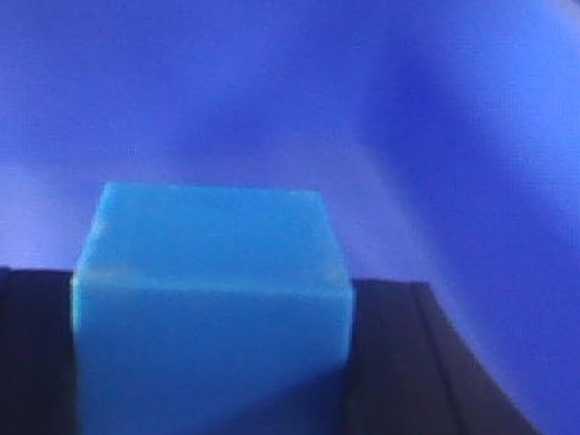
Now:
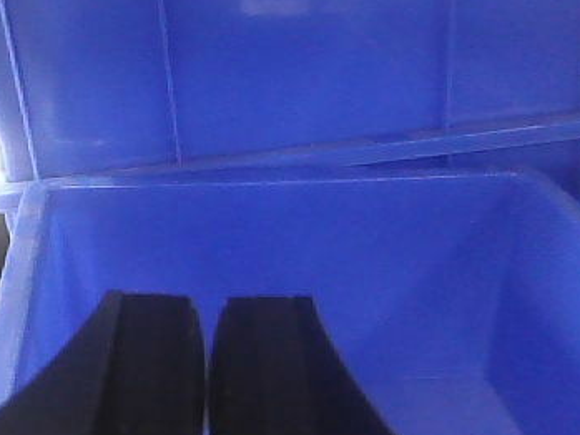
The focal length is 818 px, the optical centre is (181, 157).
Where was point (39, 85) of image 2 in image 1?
out of view
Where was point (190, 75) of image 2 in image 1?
out of view
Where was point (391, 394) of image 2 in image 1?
[253, 163]
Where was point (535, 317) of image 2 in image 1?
[422, 72]
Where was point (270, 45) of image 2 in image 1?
out of view
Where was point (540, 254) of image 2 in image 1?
out of view
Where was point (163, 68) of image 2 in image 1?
out of view
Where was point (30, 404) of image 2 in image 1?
on the gripper
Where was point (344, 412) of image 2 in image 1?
on the gripper
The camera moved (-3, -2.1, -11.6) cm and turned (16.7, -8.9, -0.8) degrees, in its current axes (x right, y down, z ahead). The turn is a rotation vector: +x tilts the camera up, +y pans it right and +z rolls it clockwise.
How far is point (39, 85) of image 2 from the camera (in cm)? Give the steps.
Match in image 1: out of view, so can't triangulate
Depth ≈ 53.7 cm
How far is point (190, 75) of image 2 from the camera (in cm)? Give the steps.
Match in image 1: out of view, so can't triangulate
Depth ≈ 54.0 cm
